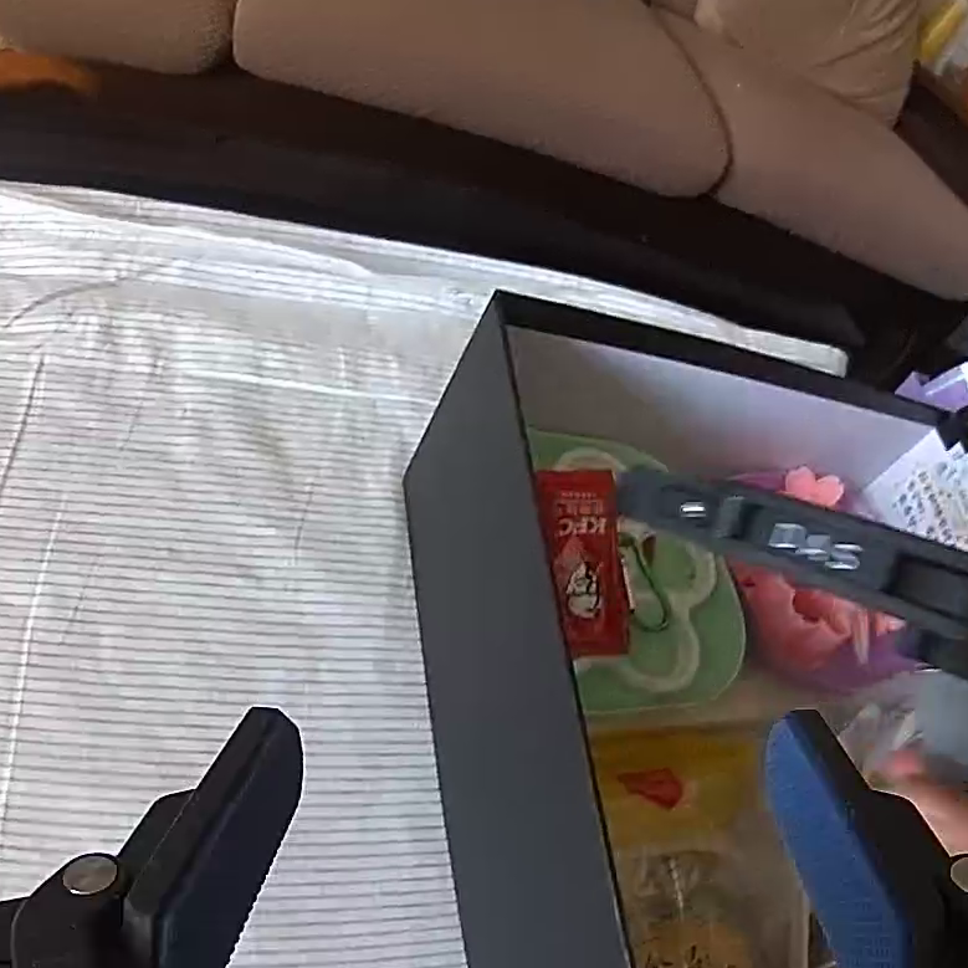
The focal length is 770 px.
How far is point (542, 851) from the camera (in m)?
0.202
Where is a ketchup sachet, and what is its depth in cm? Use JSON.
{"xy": [584, 563], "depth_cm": 30.4}
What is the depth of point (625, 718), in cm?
28.7
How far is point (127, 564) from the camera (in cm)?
28.0
